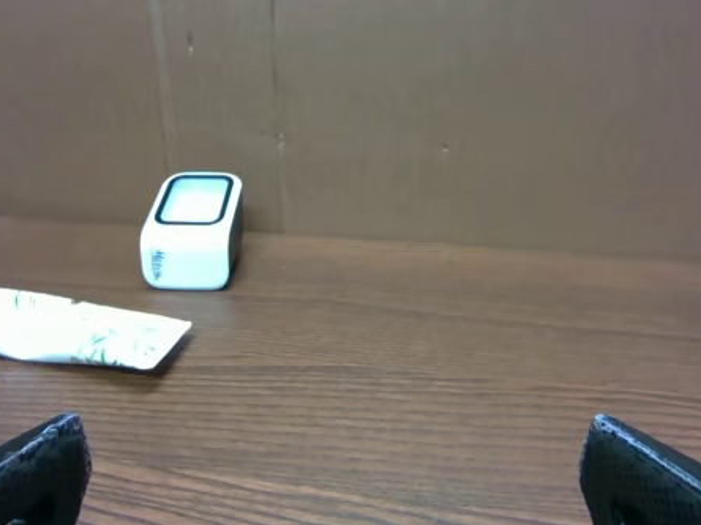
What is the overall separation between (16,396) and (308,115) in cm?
40.5

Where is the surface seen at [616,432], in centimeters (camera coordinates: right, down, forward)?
(4.4, 2.8, 8.6)

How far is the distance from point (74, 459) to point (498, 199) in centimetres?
57.5

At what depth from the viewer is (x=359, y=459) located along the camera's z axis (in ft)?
1.08

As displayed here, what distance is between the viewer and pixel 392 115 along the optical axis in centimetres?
58.3

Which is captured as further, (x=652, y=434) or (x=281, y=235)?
(x=281, y=235)

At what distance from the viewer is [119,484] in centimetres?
30.6

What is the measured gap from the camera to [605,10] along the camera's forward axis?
51.5 cm

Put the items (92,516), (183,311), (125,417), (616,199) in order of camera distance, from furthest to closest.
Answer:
(616,199) → (183,311) → (125,417) → (92,516)

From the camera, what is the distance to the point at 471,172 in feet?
1.97

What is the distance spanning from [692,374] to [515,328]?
0.453 ft

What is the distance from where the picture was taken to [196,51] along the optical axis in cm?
58.0

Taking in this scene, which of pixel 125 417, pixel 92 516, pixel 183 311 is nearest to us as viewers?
pixel 92 516

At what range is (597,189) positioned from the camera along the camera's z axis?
589 mm

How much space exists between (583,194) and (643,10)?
193 mm

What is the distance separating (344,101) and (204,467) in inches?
16.46

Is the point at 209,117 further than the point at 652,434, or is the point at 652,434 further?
the point at 209,117

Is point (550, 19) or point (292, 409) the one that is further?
point (550, 19)

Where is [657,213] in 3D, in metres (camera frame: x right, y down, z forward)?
(0.349, -0.056, 0.592)

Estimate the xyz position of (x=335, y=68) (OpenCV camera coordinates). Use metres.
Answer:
(-0.017, -0.218, 0.569)

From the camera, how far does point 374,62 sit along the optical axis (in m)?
0.56

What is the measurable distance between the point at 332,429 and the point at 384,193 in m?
0.34

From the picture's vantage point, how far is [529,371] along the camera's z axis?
41.7 cm
